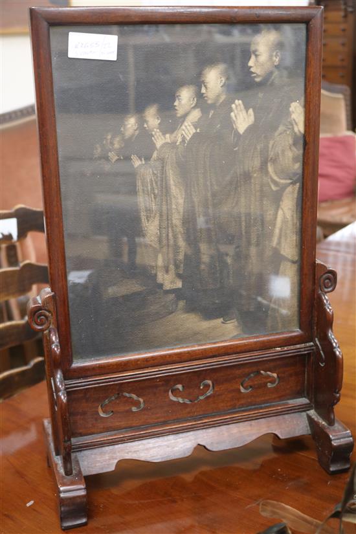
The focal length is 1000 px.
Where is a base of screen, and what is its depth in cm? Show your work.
Position in the image: (183, 446)
Endpoints: (54, 475), (346, 428)
Span in pixels = √((346 - 54)² + (475 - 428)²) = 296 px
True span ≈ 35.0 cm
Distance from the camera = focal length · true span / span in pixels = 1000 · 35.0 / 296 = 118.2 cm
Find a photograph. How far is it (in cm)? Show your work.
Position in the image: (179, 181)
Endpoints: (174, 347), (184, 26)
Span in pixels = √((184 - 174)² + (347 - 26)²) = 321 px
True span ≈ 36.3 cm
Distance from the camera = focal length · true span / span in pixels = 1000 · 36.3 / 321 = 113.1 cm
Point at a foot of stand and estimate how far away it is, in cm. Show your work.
Position in the image: (68, 486)
Endpoints: (47, 419), (78, 526)
Span in pixels = √((78 - 47)² + (526 - 419)²) = 111 px
True span ≈ 12.4 cm
Distance from the camera = focal length · true span / span in pixels = 1000 · 12.4 / 111 = 111.7 cm
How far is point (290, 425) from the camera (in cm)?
122.5
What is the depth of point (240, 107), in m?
1.13
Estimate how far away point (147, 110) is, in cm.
109.9
